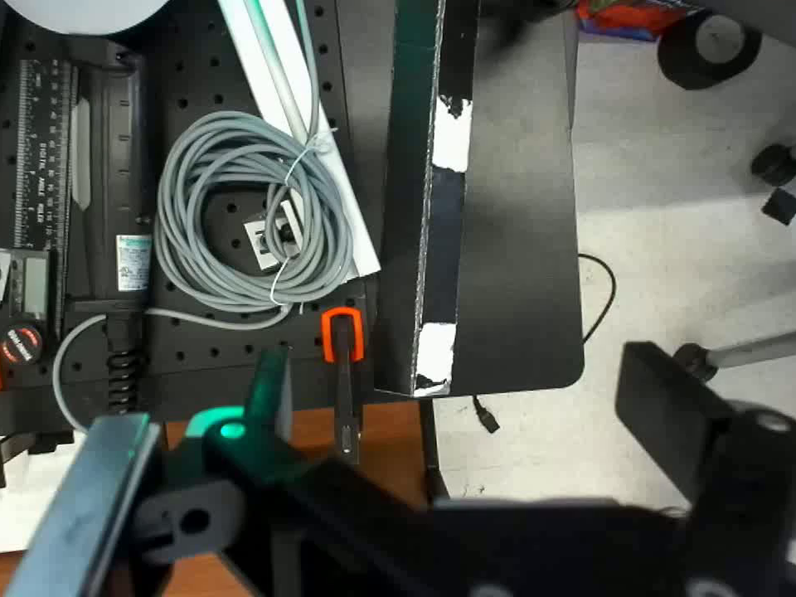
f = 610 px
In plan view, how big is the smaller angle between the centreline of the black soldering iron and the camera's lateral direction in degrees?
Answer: approximately 88 deg
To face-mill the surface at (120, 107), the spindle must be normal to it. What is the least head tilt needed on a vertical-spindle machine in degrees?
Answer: approximately 11 deg
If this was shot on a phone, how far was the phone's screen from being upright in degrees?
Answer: approximately 82 deg
